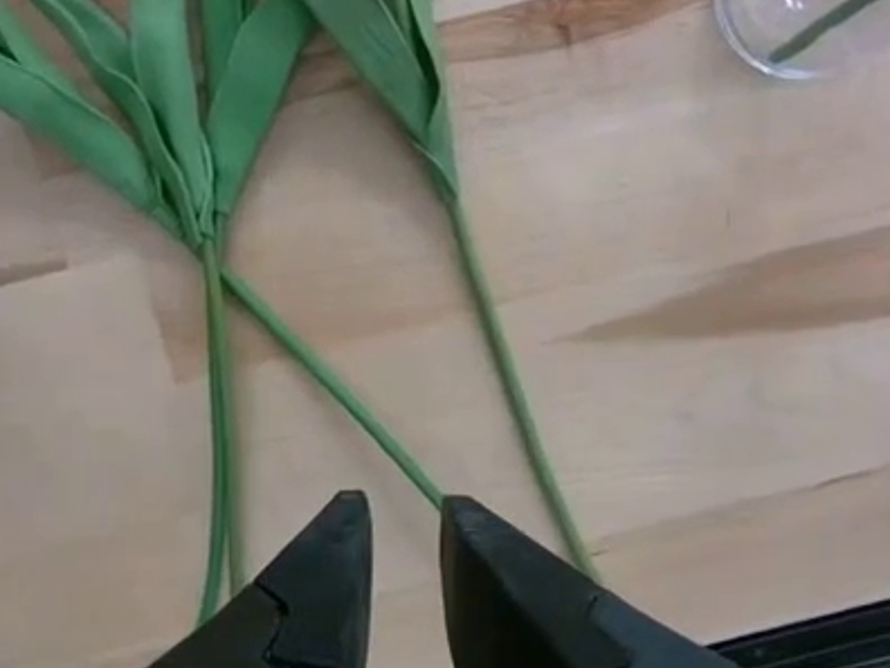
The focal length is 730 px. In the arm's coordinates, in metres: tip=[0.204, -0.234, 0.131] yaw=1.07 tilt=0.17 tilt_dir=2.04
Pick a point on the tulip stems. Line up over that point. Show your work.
Tulip stems: at (338, 394)
Going straight down, the gripper lands at: (340, 378)
Error right in the image ≈ -0.001 m
Error up in the image ≈ -0.005 m
Image right, in the arm's axes = (cos(yaw), sin(yaw)) = (cos(1.07), sin(1.07)) = (0.480, 0.877)
Image up, in the arm's axes = (-sin(yaw), cos(yaw)) = (-0.877, 0.480)
Move = error right × image right + error up × image up = -0.001 × (0.480, 0.877) + (-0.005) × (-0.877, 0.480) = (0.004, -0.003) m
Goal = tip + move = (0.204, -0.234) + (0.004, -0.003) = (0.208, -0.237) m
Distance to move = √(0.004² + (-0.003)²) = 0.005 m
Already lined up (within 0.02 m)? 0.005 < 0.02, so yes
